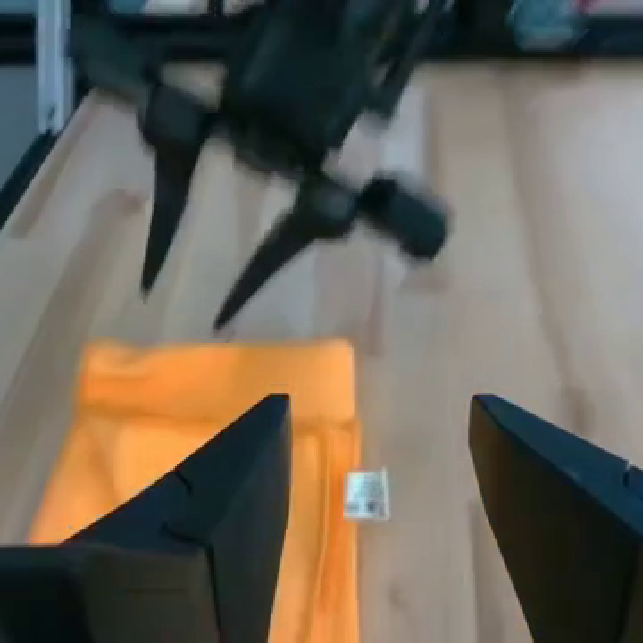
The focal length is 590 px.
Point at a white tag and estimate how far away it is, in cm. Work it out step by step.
Pixel: (368, 492)
Edges: (367, 472), (367, 518)
Size in pixels = 518 − 472 = 46 px
Actual size ≈ 2.1 cm
Distance = focal length × actual size ÷ size in pixels = 590 × 2.1 ÷ 46 = 26.9 cm
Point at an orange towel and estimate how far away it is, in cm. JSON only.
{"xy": [161, 395], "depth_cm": 30.7}
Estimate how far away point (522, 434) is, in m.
0.09
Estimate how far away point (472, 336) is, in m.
0.34
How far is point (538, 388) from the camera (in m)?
0.32
